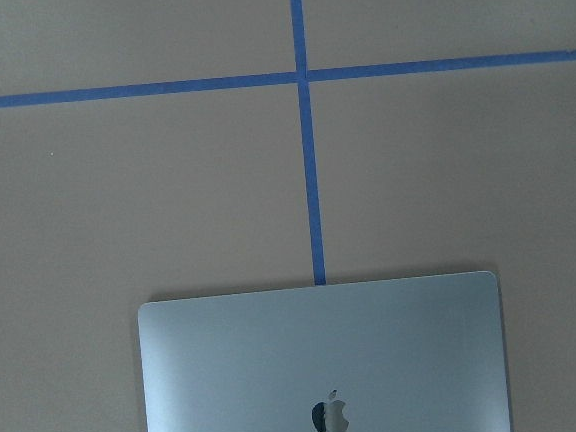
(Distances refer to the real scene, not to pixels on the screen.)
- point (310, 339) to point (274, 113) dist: 19.6 cm.
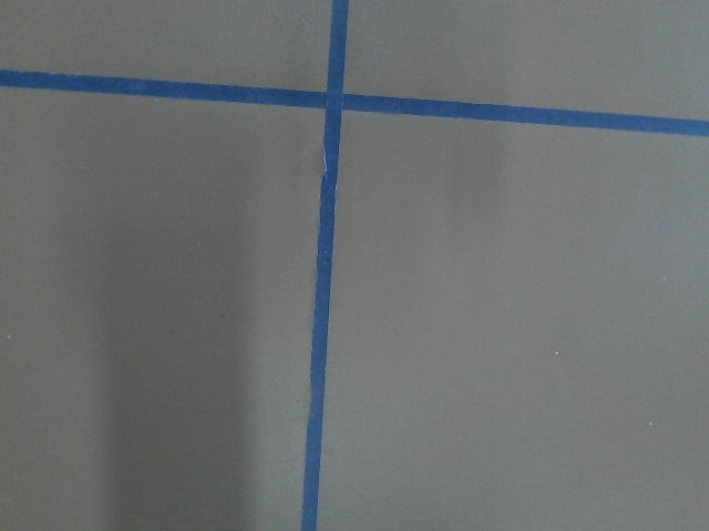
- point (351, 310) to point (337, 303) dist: 1.0 cm.
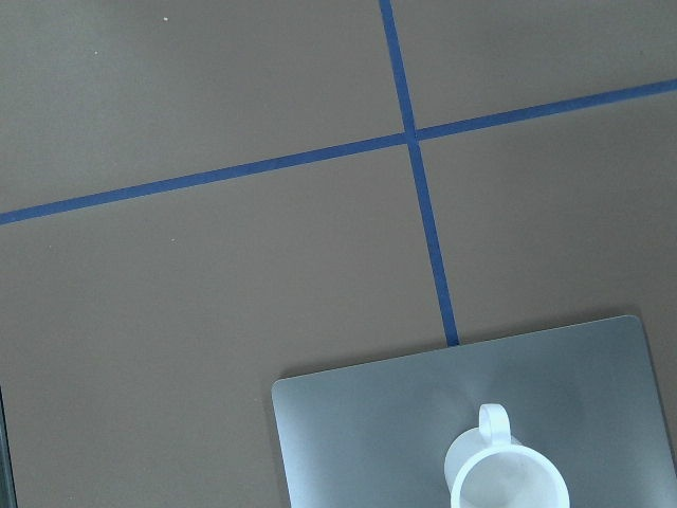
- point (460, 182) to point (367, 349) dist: 16.2 cm.
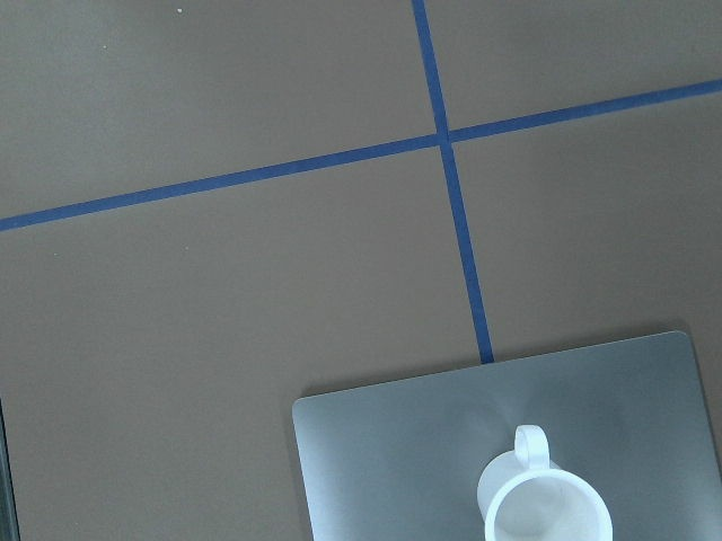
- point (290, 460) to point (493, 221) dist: 24.7 cm.
